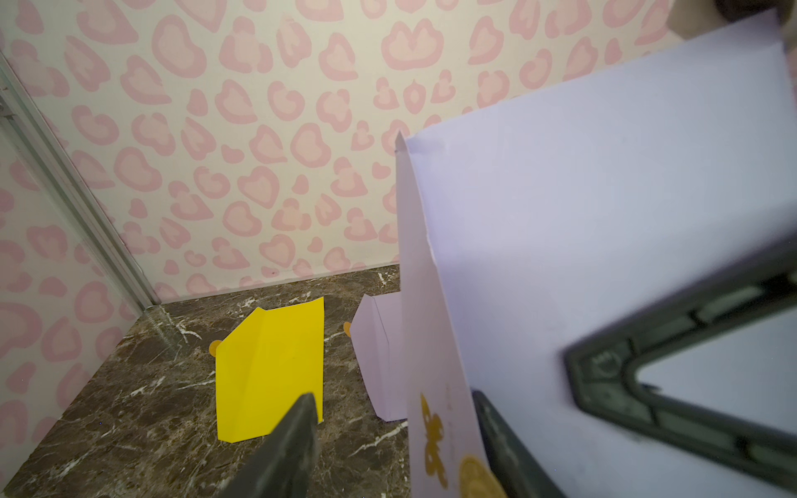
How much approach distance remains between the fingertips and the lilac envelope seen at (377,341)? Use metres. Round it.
0.27
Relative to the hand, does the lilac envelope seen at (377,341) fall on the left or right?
left
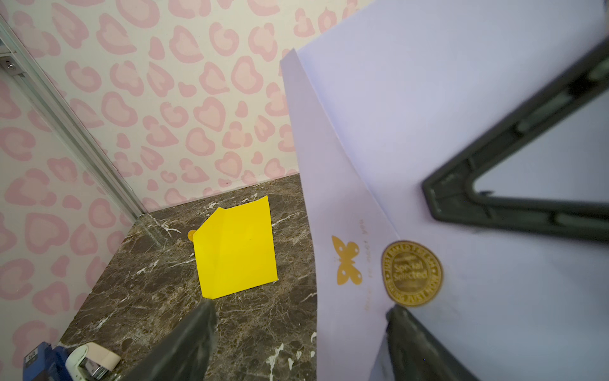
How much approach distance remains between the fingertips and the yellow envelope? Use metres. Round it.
0.29
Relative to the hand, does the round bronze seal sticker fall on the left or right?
right
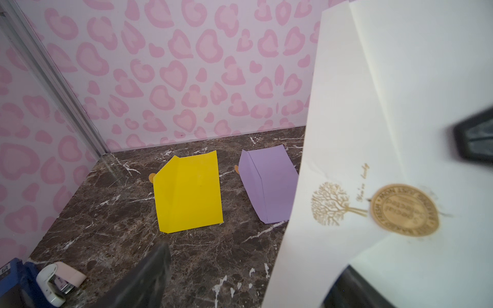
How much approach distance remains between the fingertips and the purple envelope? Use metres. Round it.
0.33
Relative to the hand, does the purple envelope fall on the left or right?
right
